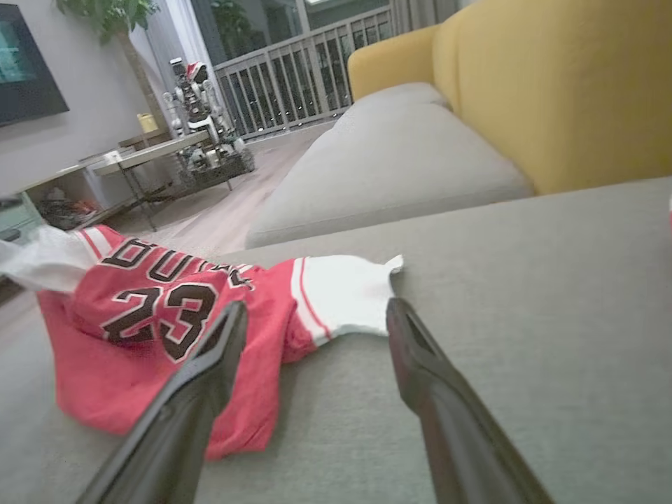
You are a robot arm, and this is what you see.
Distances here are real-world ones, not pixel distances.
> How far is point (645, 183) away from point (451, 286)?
0.275 meters
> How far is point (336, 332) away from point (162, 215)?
2.609 meters
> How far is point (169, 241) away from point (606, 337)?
2.028 meters
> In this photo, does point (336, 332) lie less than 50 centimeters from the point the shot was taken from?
Yep
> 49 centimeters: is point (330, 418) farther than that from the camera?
Nope
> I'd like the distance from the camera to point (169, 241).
1.916 meters
